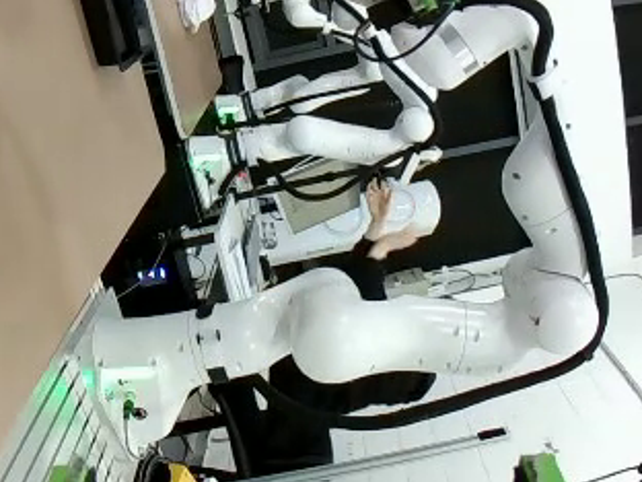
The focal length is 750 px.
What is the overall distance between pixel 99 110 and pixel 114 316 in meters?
0.370

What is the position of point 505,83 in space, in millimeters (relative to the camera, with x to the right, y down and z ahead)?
(1288, -1106, 5046)

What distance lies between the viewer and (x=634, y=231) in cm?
547.7

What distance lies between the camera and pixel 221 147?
2208 mm

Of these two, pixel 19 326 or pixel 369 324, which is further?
pixel 369 324

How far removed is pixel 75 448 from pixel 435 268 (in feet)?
15.861

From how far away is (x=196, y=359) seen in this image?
1.045 metres

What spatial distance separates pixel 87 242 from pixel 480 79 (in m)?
4.670

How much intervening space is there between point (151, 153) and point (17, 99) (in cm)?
46.2

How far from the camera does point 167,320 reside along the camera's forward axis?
3.461 ft

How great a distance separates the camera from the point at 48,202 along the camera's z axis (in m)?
0.622

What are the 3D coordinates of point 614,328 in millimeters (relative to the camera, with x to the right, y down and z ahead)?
(1946, 569, 4667)

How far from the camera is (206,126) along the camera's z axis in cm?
259.0

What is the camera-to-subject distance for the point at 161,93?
198.1cm

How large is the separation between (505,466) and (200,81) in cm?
268.1

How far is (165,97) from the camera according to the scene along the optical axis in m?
1.981

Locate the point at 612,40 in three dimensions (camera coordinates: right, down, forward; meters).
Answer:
(1.990, -1.382, 4.725)

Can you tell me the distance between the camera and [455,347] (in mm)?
1011

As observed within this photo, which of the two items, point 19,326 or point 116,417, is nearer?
point 19,326

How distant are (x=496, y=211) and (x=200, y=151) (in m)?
3.662
